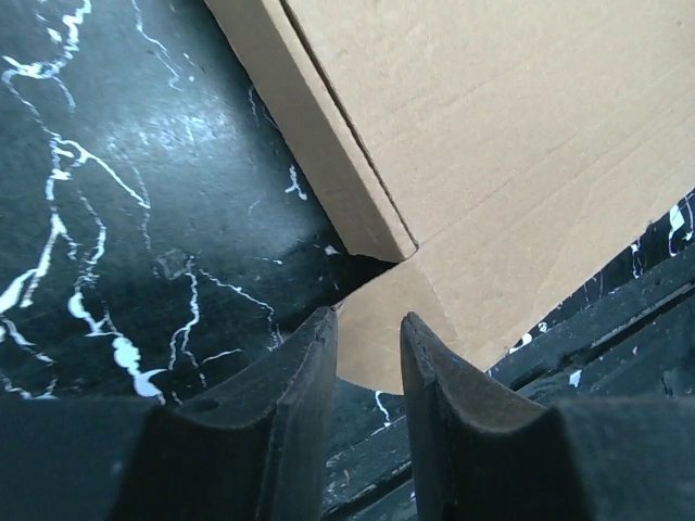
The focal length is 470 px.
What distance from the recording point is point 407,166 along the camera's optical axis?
167 mm

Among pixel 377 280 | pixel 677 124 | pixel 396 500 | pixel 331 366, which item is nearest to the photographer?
pixel 331 366

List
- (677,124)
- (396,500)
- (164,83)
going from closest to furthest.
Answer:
(164,83) < (677,124) < (396,500)

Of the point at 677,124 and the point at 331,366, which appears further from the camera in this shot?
the point at 677,124

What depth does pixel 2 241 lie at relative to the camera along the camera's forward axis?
0.589 ft

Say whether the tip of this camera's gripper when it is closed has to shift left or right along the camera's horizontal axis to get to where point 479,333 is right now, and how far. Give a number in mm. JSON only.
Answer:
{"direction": "right", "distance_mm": 46}

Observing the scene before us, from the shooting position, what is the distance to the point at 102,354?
7.63 inches

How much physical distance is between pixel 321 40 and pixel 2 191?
0.13 meters

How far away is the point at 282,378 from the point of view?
0.298 ft

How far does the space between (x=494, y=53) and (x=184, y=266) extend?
0.15 meters

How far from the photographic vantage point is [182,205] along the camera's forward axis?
0.658 feet

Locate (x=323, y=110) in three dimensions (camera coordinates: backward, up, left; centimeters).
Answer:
(-15.5, 4.9, 0.8)

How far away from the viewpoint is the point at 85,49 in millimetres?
184

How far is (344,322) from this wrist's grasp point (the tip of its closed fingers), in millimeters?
23

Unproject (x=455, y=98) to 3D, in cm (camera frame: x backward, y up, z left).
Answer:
(-17.2, 6.0, -4.0)

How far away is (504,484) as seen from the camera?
4.6 centimetres

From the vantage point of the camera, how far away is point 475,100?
0.574ft

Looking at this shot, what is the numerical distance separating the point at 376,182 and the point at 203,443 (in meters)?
0.13

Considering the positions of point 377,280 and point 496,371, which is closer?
point 377,280

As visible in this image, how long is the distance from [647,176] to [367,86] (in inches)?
5.74

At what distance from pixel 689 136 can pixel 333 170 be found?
181 mm

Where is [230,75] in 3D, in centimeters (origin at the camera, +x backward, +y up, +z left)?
(-20.3, 7.9, 4.9)

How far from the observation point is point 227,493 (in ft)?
0.18

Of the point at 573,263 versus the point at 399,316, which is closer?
the point at 399,316

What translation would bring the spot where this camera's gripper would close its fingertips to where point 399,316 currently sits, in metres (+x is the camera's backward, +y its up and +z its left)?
(-0.025, -0.002, -0.013)

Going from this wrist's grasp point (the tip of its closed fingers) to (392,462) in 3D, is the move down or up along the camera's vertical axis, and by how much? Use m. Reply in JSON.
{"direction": "down", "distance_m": 0.090}

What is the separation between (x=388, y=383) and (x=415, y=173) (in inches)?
3.12
